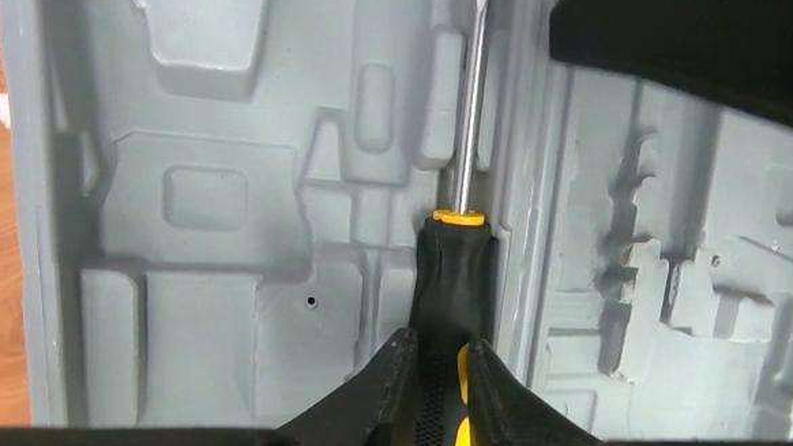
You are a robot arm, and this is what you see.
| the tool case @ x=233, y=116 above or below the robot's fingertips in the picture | above |
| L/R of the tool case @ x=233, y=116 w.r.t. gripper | left |
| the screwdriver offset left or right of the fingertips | right 4mm |
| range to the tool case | 133mm |
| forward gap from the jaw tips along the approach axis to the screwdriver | 15mm |
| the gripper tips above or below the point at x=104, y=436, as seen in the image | above |
